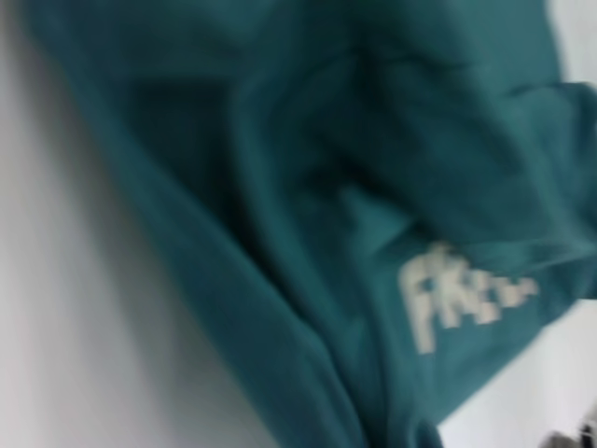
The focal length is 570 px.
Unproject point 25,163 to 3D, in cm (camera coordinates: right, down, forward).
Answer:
(-7.4, -1.8, 16.0)

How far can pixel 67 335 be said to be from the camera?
16.3 centimetres

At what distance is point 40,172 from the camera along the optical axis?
0.16 m

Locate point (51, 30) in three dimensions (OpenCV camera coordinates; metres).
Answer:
(-0.070, -0.058, 0.168)

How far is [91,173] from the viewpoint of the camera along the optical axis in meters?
0.17

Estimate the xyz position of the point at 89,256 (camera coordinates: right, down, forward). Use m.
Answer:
(-0.061, 0.009, 0.171)

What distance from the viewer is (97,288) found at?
0.17 metres

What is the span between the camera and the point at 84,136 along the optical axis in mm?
175

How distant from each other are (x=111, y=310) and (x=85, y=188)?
0.125ft

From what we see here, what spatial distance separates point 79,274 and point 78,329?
16 millimetres

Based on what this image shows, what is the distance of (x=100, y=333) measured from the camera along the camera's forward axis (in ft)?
0.56

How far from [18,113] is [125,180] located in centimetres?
3.7

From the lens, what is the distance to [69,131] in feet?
0.56

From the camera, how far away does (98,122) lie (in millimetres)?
178

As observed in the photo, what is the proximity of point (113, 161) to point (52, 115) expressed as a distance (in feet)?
0.08

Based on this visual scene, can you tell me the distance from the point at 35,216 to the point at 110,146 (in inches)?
1.31

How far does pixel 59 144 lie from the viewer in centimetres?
16.8

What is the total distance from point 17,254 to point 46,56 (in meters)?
0.06
